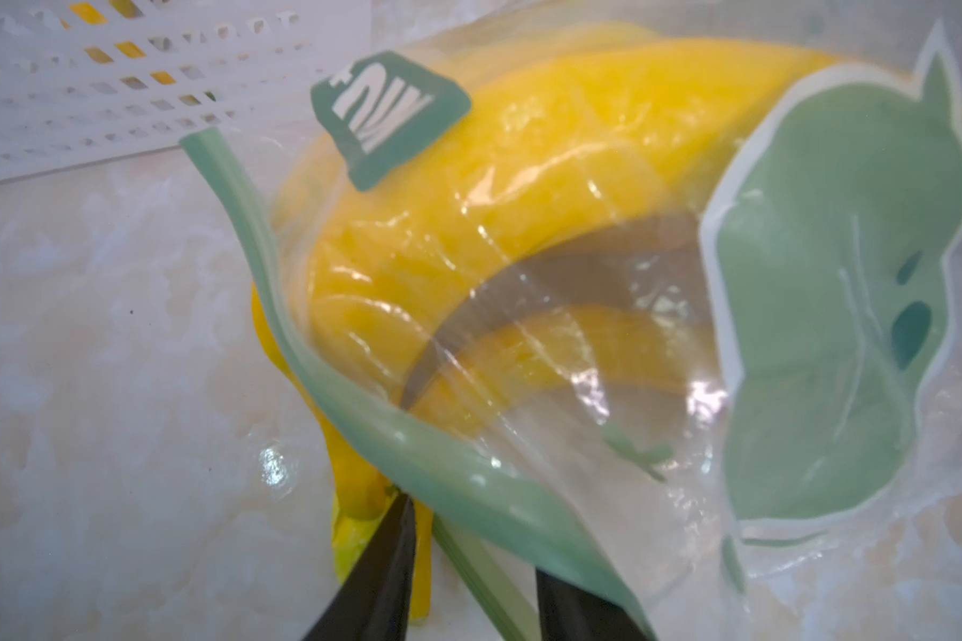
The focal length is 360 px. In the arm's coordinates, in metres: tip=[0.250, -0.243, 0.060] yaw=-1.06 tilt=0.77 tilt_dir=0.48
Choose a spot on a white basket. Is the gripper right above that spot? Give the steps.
White basket: pixel (79, 92)
Where the gripper would land: (473, 487)
Offset right in the image: about -0.153 m
Offset up in the image: about 0.138 m
Image right, in the arm's axes = (cos(yaw), sin(yaw)) = (cos(-1.06), sin(-1.06)) = (0.489, -0.872)
Image up, in the arm's axes = (-sin(yaw), cos(yaw)) = (0.872, 0.489)
Move = offset right * image right + offset up * image up = -0.153 * (0.489, -0.872) + 0.138 * (0.872, 0.489) = (0.046, 0.201) m
Target = tip + move = (0.250, -0.243) + (0.046, 0.201) = (0.296, -0.042) m
Distance to move = sqrt(0.046^2 + 0.201^2) = 0.206 m
Lined up (within 0.02 m)? 0.206 >= 0.02, so no
